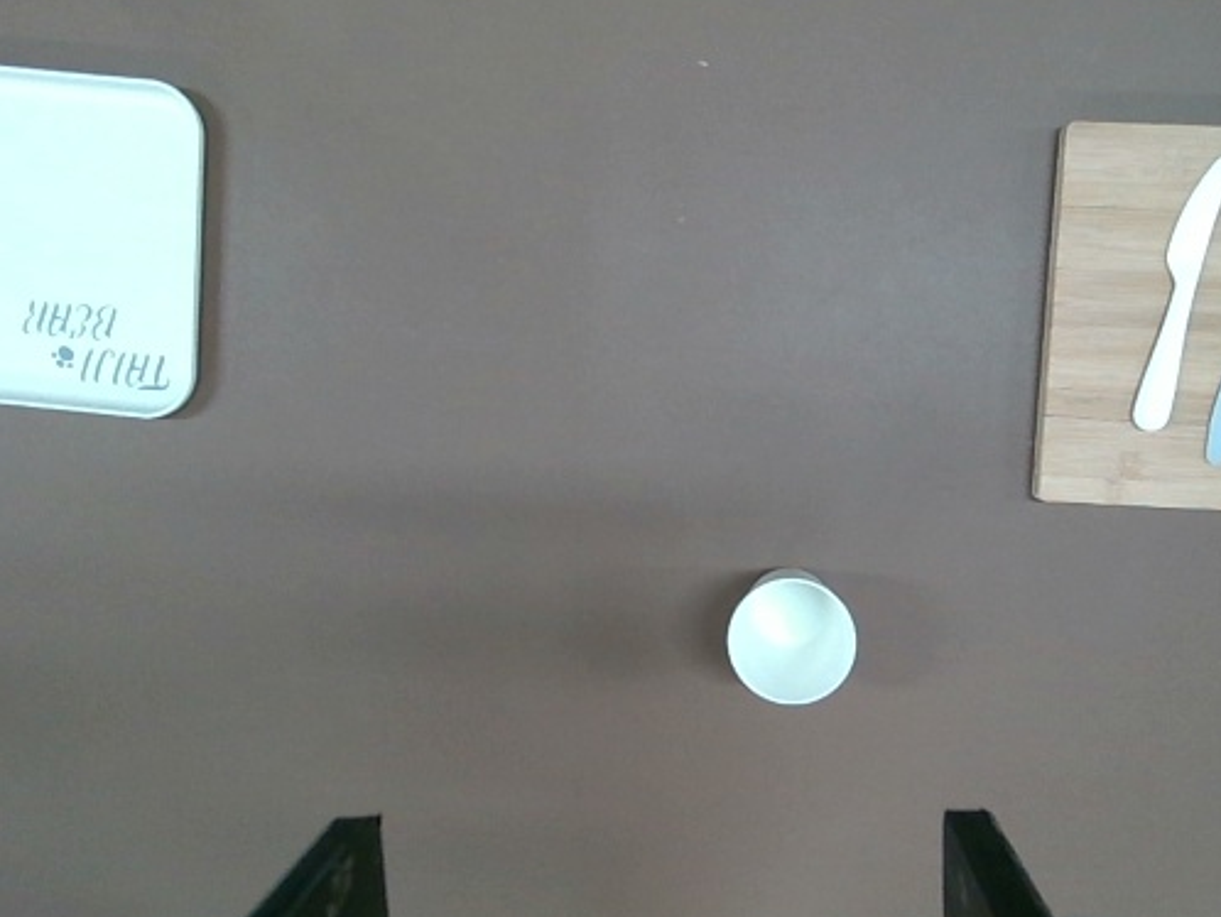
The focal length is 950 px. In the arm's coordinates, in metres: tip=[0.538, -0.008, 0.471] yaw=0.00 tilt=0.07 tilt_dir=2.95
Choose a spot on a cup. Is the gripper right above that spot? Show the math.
Cup: at (788, 636)
Spot straight below the gripper: (750, 498)
Offset right in the image: about 0.024 m
Offset up in the image: about -0.074 m
Image right, in the arm's axes = (cos(yaw), sin(yaw)) = (cos(0.00), sin(0.00)) = (1.000, 0.000)
Image up, in the arm's axes = (-sin(yaw), cos(yaw)) = (0.000, 1.000)
Move = offset right * image right + offset up * image up = 0.024 * (1.000, 0.000) + (-0.074) * (0.000, 1.000) = (0.024, -0.074) m
New position = tip + move = (0.538, -0.008) + (0.024, -0.074) = (0.562, -0.082) m
Distance to move = sqrt(0.024^2 + (-0.074)^2) = 0.078 m
Lined up (within 0.02 m)? 0.078 >= 0.02, so no
